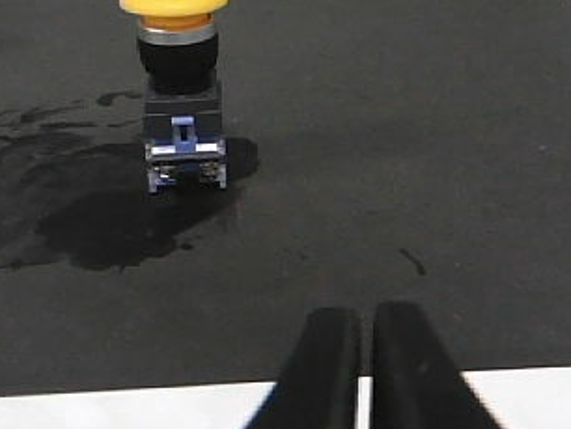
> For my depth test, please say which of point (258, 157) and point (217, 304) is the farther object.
Farther: point (258, 157)
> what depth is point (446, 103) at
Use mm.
It's roughly 428 mm from the lens.
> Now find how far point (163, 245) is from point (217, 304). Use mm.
42 mm or so.
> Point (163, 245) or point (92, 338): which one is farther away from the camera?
Point (163, 245), it's more distant.
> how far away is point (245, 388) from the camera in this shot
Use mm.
I'd estimate 223 mm.
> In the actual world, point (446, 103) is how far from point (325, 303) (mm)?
My estimate is 170 mm.
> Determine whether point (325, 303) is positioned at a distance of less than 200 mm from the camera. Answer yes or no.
no
